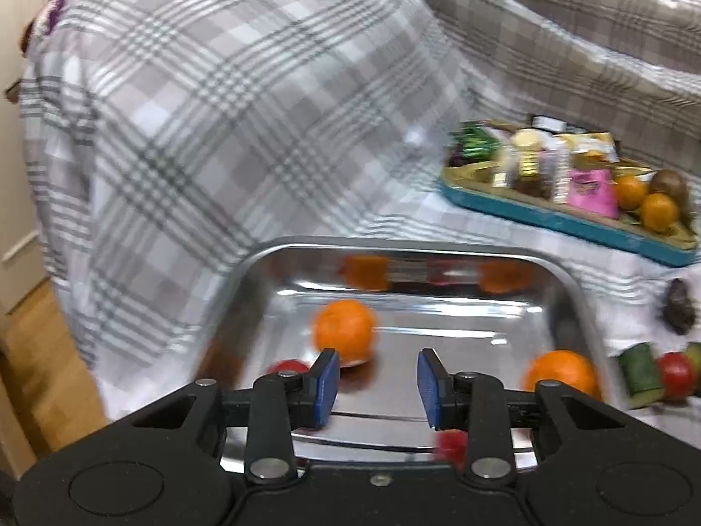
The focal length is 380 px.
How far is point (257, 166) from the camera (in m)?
0.293
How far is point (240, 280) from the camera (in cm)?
25.3
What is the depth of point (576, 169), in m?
0.358
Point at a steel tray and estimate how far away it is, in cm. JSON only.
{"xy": [488, 308], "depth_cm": 26.8}
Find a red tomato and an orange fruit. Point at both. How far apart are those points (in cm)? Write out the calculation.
Red tomato: at (679, 376), depth ~ 18.5 cm
Orange fruit: at (343, 324), depth ~ 22.1 cm
Offset across the image ~ 22.5 cm
Depth offset = 22.1 - 18.5 = 3.6 cm
Distance = sqrt(offset across the image**2 + depth offset**2) = sqrt(22.5**2 + 3.6**2) = 22.8 cm
